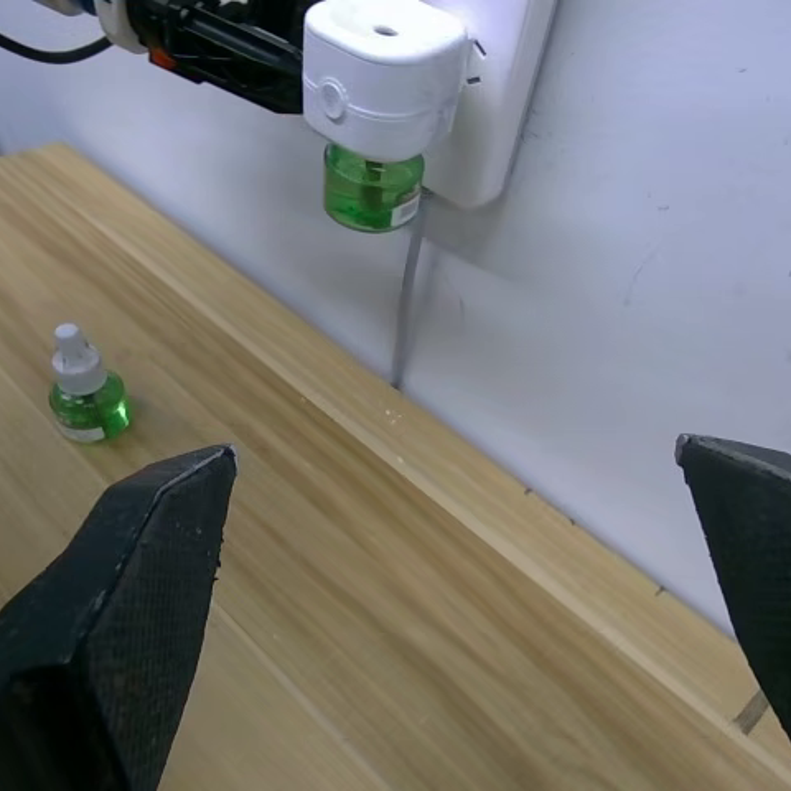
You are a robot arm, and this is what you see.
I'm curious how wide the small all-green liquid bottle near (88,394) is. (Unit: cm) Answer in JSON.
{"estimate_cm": 4}
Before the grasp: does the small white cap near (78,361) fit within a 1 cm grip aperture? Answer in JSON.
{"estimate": false}
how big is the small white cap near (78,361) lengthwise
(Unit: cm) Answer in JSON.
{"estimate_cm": 4}
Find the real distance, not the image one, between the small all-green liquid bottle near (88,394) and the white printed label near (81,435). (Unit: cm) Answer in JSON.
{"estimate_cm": 3}
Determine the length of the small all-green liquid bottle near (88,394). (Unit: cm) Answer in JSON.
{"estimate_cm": 7}
